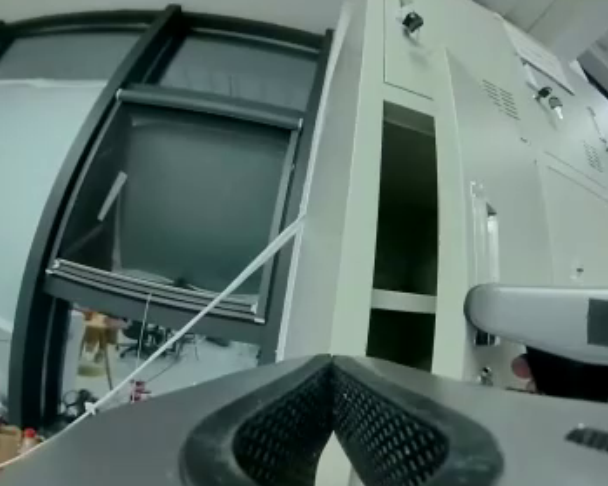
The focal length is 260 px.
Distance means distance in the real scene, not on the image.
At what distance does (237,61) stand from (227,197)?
854 millimetres

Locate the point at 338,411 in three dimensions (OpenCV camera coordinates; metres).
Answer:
(0.013, 0.071, 0.100)

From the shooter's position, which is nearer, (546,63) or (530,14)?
(546,63)

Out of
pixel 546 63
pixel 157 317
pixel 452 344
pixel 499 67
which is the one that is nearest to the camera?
pixel 452 344

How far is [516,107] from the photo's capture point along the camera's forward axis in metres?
0.32

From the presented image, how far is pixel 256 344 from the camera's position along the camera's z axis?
2.736ft

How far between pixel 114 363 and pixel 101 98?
1.40m

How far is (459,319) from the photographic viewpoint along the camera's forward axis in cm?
12.6

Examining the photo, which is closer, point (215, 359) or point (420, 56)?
point (420, 56)

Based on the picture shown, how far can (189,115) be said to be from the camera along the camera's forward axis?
109.4 centimetres

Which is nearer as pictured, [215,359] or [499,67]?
[499,67]

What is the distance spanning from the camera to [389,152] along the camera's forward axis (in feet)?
1.19

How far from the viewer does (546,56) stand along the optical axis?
16.12 inches

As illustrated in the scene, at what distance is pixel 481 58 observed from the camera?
1.100 feet

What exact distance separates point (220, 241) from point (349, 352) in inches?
37.90

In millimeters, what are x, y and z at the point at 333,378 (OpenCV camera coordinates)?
(11, 57, 102)

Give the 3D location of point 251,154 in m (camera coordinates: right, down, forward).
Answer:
(-0.232, -0.384, 1.103)

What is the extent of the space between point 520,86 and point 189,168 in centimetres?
116.9

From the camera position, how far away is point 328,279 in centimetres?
25.1

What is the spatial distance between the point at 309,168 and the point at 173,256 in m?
0.68

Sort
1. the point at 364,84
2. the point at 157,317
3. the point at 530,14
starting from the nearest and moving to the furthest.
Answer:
the point at 364,84, the point at 157,317, the point at 530,14

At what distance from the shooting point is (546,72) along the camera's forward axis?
0.38 meters

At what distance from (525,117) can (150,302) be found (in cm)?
106.9
